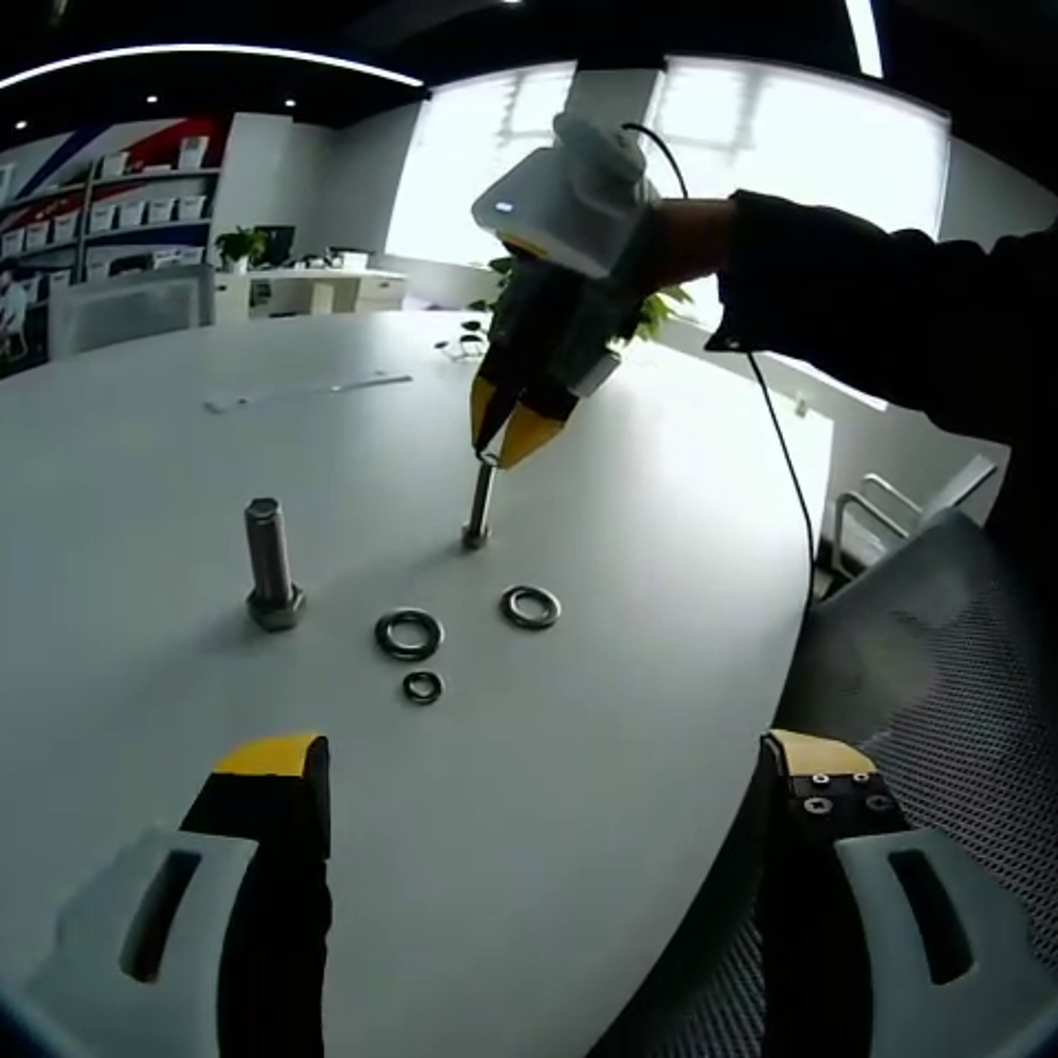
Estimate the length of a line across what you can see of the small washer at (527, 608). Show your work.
Actual size ≈ 3.6 cm
Edges: (503, 608), (560, 608)
Size in pixels = 560 − 503 = 57 px
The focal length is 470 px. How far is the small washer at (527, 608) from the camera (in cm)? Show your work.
Depth = focal length × actual size ÷ size in pixels = 470 × 3.6 ÷ 57 = 29.7 cm
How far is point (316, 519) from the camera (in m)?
0.31
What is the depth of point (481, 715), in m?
0.21
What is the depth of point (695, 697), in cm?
24.7
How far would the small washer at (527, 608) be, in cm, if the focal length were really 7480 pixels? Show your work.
Depth = focal length × actual size ÷ size in pixels = 7480 × 3.6 ÷ 57 = 472.4 cm
